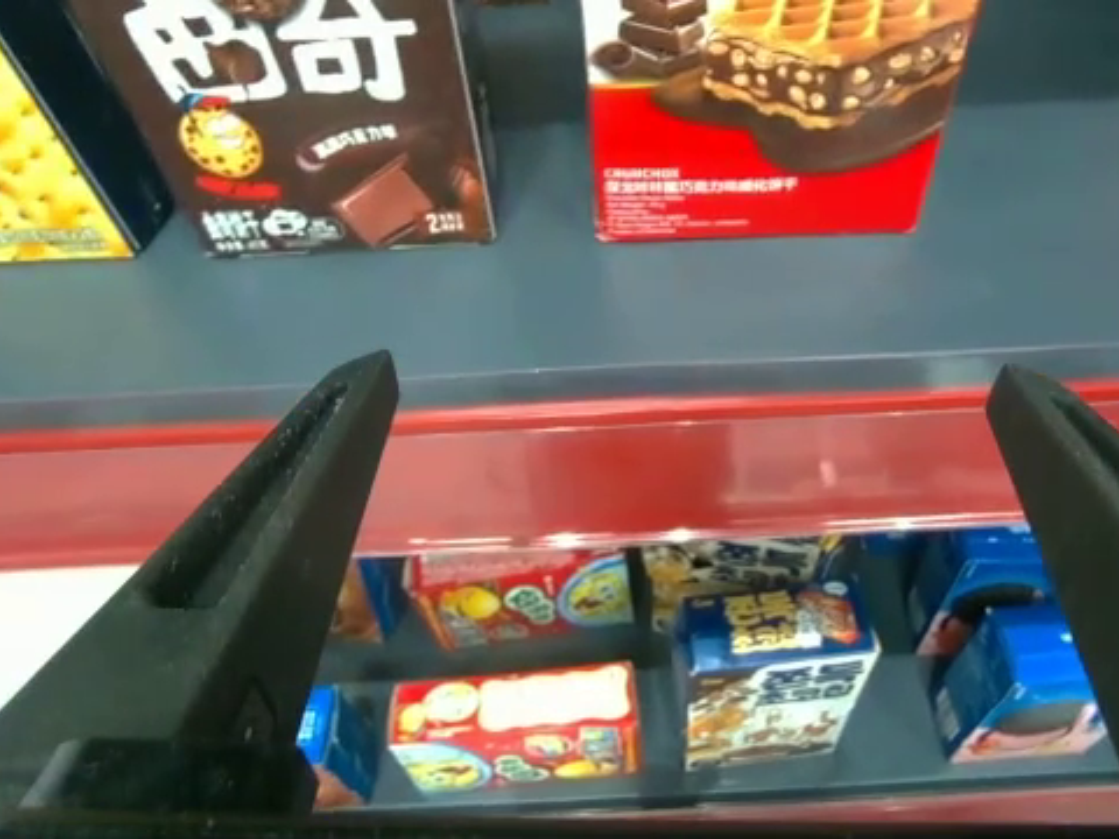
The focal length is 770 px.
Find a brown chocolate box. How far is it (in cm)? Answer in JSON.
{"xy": [297, 117], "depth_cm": 21.0}
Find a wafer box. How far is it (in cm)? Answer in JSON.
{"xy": [768, 106], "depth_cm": 20.5}
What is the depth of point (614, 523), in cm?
21.4
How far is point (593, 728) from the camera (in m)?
0.47
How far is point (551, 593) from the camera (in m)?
0.56
